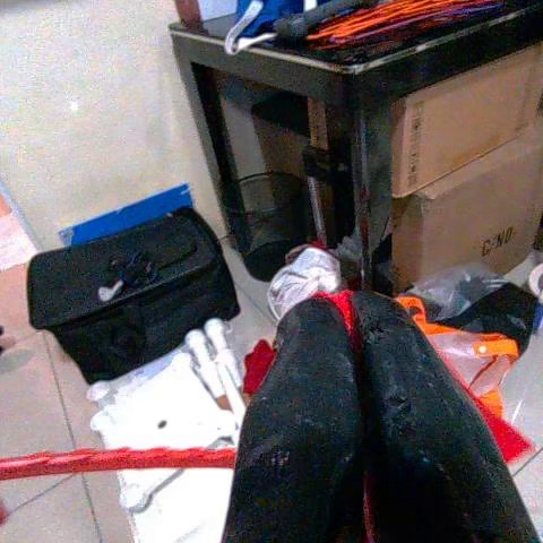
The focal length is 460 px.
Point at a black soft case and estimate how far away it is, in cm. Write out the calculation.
Location: (132, 287)
Opposite edges: (36, 329), (227, 269)
Size in pixels = √((227 - 36)² + (329 - 269)²) = 200 px
Real size ≈ 45.1 cm
Distance from the camera = focal length × real size / size in pixels = 460 × 45.1 / 200 = 103.7 cm
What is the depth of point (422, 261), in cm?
97.5
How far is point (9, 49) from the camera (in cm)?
103.1
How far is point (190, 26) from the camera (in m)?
1.088
